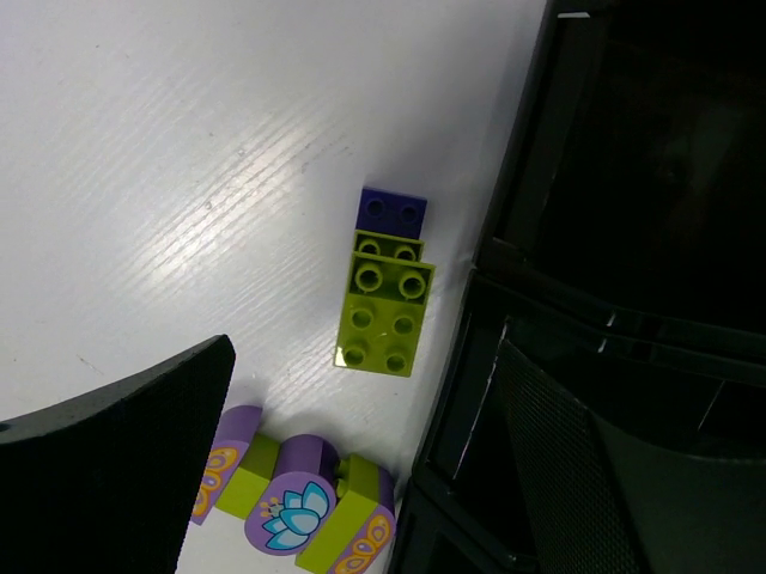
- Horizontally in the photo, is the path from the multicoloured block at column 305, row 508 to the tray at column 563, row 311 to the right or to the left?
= right
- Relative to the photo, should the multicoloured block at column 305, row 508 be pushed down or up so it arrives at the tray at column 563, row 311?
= up
